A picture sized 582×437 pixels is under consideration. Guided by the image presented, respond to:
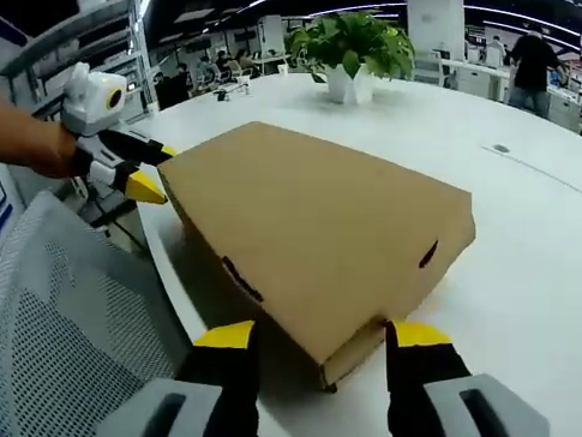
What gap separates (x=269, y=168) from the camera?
213 mm

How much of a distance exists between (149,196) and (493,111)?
3.134ft

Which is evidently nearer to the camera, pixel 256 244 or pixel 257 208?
pixel 256 244

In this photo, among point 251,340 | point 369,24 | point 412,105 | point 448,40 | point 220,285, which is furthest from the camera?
point 448,40

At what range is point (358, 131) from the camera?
1.666 feet

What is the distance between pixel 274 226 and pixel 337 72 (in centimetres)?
65.5

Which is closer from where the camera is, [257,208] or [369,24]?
[257,208]

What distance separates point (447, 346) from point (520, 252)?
22.9 cm

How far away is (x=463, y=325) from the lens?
159 mm

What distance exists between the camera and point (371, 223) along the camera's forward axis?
0.142m

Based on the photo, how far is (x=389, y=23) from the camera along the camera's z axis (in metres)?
0.515

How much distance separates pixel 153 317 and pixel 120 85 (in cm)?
26.1

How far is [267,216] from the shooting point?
0.164 meters

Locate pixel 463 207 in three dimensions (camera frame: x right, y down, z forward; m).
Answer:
(0.113, -0.007, 0.138)

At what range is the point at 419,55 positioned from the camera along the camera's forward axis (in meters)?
2.524

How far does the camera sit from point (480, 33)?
327.3 centimetres

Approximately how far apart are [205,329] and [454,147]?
50.2 cm

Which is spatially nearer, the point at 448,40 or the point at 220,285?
the point at 220,285

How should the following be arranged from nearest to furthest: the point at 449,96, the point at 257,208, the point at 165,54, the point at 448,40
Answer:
the point at 257,208 → the point at 449,96 → the point at 448,40 → the point at 165,54

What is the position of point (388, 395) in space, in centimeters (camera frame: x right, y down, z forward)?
(6.4, 12.6, 13.6)

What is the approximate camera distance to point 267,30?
17.733 ft

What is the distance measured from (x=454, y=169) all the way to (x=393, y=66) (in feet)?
1.411

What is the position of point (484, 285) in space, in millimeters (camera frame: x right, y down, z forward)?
(180, 65, 182)
